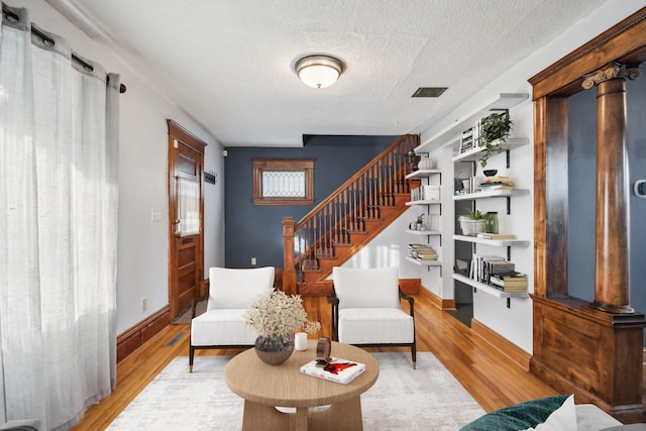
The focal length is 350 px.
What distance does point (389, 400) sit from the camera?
257 cm

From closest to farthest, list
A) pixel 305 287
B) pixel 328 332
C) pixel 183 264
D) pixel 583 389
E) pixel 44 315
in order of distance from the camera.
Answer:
pixel 44 315
pixel 583 389
pixel 328 332
pixel 183 264
pixel 305 287

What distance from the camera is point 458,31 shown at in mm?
2717

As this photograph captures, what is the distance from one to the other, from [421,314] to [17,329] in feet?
14.0

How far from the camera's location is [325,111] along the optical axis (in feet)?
16.0

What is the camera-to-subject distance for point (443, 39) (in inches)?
112

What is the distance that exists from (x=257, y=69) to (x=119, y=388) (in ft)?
9.96

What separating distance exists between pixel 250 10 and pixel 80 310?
7.92 feet

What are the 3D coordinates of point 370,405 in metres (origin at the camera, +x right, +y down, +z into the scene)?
(0.35, 1.37, 2.50)

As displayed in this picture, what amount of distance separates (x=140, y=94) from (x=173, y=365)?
108 inches

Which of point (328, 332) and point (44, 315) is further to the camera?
point (328, 332)

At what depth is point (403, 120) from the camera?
543 cm

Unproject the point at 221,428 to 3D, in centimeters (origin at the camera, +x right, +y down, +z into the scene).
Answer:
(-65, 137, 223)

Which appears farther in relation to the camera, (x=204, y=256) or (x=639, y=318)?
(x=204, y=256)

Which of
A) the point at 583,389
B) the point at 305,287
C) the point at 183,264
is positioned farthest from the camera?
the point at 305,287

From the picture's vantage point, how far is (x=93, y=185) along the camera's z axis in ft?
8.39

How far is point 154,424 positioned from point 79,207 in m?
1.57

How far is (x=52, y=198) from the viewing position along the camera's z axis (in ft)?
7.06

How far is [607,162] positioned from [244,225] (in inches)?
243

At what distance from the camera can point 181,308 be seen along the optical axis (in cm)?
479

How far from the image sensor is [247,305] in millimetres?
3553

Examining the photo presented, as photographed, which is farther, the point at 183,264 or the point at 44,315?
the point at 183,264

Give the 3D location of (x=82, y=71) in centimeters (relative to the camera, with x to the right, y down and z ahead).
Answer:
(-174, -104, 251)
